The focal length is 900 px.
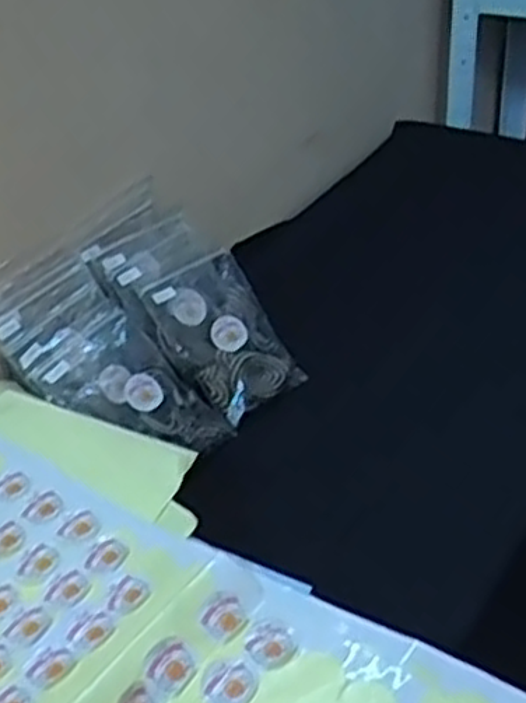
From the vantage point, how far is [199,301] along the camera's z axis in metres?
0.752

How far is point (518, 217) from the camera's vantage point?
4.345ft

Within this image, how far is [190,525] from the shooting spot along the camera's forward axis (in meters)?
0.541

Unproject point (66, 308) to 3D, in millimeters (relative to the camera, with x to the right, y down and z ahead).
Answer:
(-152, -33, 702)

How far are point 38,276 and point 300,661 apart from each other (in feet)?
1.214

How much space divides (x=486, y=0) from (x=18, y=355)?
86.5 cm

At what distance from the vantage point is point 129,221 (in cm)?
76.3

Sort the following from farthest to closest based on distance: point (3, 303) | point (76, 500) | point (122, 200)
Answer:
1. point (122, 200)
2. point (3, 303)
3. point (76, 500)

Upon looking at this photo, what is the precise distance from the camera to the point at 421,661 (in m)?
0.453

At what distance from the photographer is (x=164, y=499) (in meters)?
0.567

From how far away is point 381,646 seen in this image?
1.526 ft

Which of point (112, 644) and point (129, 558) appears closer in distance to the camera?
point (112, 644)

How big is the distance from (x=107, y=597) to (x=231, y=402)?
25.6 centimetres

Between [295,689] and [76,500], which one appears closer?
[295,689]

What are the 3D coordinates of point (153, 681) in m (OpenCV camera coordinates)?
(-0.055, 0.166, 0.458)

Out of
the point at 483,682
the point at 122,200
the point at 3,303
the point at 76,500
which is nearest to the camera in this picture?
the point at 483,682

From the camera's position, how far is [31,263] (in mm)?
696

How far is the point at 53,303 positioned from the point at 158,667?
32.5cm

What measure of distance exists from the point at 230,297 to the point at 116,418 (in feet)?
0.500

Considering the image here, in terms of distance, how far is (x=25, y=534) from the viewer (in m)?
0.544

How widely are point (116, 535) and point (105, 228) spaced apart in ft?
0.968

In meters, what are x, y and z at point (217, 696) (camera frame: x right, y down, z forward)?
(-0.023, 0.172, 0.451)

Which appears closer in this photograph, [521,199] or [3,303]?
[3,303]
